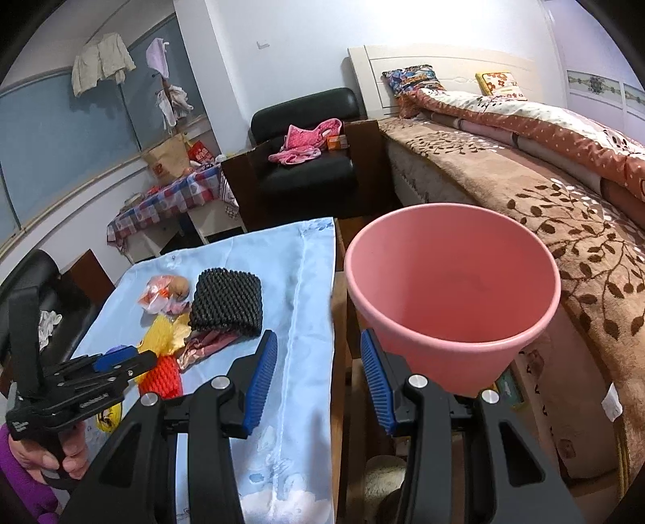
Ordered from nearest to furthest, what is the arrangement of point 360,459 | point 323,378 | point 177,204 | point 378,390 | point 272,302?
point 378,390
point 323,378
point 272,302
point 360,459
point 177,204

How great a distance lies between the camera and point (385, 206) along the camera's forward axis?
4.439 ft

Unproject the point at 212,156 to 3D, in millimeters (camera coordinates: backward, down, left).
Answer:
(-1901, -1059, 976)

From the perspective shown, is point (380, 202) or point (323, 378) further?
point (380, 202)

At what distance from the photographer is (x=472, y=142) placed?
57.2 cm

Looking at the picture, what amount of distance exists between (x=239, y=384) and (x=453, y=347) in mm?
129

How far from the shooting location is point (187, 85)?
1415 mm

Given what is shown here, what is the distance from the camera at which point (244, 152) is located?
4.271 ft

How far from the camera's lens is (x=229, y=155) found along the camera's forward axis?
1.490 metres

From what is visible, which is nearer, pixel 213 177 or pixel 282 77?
pixel 213 177

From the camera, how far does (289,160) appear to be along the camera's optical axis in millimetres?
1352

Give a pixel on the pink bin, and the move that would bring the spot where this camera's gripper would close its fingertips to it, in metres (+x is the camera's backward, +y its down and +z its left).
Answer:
(452,298), offset (-0.221, 0.003, -0.205)

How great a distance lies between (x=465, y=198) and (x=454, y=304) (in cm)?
24.8

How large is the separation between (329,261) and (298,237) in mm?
85

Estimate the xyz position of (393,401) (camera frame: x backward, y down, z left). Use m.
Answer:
(-0.070, 0.041, -0.023)

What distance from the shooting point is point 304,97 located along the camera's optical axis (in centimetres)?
149.9

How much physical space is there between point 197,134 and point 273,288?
2183mm

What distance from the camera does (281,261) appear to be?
340 mm
